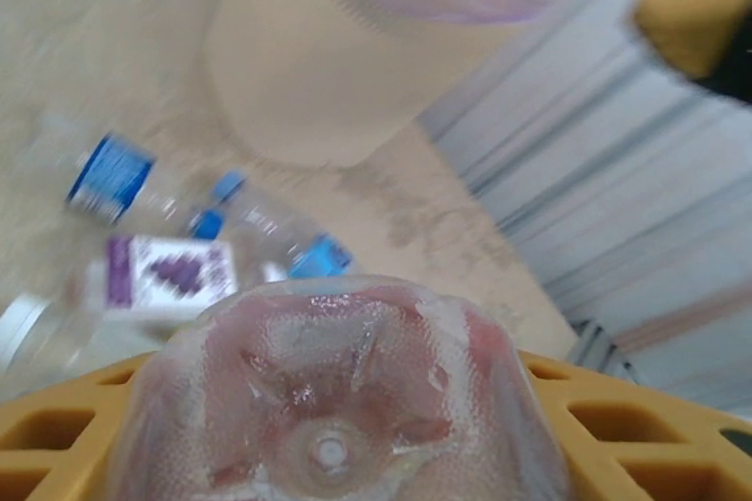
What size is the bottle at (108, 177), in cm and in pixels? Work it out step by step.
Actual size ≈ 12.2 cm
Endpoints: (34, 142), (188, 216)
Apparent size = sqrt((188 - 34)^2 + (216 - 142)^2) = 171 px
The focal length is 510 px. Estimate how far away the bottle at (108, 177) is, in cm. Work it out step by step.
Depth = focal length * actual size / apparent size = 510 * 12.2 / 171 = 36.4 cm
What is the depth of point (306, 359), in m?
0.067
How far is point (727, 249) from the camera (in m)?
0.623
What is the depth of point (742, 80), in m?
0.224
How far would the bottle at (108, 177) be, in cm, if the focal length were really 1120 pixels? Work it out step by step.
Depth = focal length * actual size / apparent size = 1120 * 12.2 / 171 = 79.9 cm
